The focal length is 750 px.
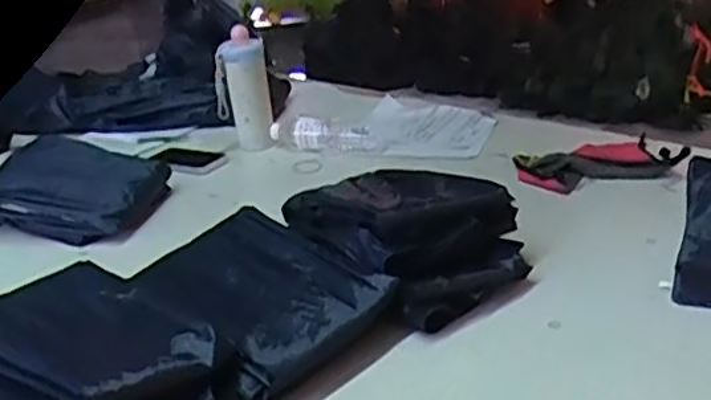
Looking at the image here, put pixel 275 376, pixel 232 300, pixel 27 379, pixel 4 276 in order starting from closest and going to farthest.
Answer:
pixel 27 379, pixel 275 376, pixel 232 300, pixel 4 276

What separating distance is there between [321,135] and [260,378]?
0.723m

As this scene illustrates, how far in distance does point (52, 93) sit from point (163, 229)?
0.623 m

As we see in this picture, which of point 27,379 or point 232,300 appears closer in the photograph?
point 27,379

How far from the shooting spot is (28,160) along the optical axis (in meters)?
1.281

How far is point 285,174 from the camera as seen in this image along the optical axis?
1.351 meters

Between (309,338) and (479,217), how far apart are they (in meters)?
0.264

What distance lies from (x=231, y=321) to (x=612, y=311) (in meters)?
0.430

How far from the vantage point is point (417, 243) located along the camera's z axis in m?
0.853

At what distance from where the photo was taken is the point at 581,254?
0.957 m

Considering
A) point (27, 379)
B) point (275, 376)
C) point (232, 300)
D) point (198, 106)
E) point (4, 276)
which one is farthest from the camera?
point (198, 106)

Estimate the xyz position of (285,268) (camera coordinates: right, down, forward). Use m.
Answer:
(-0.082, 0.081, 0.890)

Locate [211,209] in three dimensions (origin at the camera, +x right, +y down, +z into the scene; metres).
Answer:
(-0.241, 0.017, 1.261)

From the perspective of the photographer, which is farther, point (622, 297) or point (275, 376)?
point (622, 297)

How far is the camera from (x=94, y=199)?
1202 millimetres

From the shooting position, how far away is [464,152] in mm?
1345

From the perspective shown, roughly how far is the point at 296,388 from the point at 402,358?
0.122 metres

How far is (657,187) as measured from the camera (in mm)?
1119

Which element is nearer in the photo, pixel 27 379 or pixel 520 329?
pixel 27 379

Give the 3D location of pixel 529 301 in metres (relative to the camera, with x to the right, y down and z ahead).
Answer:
(0.205, 0.119, 0.885)

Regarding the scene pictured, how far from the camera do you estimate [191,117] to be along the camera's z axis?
1.623 meters

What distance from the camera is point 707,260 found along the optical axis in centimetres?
91.6

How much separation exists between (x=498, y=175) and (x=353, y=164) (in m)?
0.259
